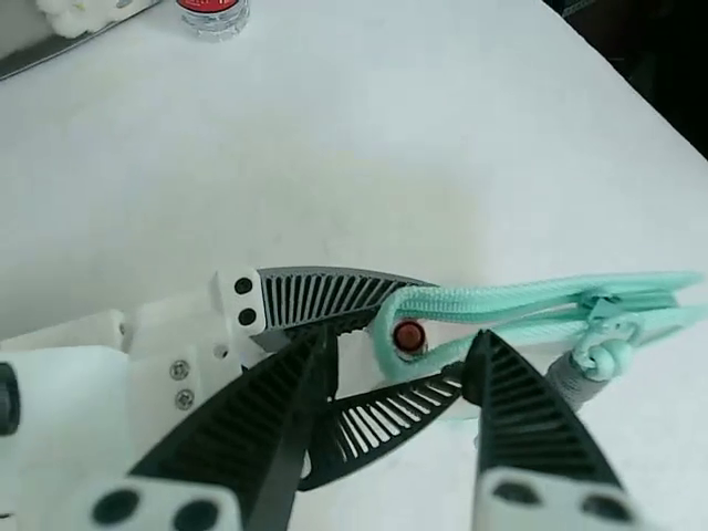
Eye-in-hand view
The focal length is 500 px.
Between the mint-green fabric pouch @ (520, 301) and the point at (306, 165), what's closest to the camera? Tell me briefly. The mint-green fabric pouch @ (520, 301), by the look of it.
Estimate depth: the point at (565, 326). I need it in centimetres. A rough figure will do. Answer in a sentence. That's 17 centimetres.
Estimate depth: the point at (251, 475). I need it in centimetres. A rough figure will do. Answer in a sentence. It's about 8 centimetres away.
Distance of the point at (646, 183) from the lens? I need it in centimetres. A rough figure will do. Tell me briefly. Maybe 42 centimetres.
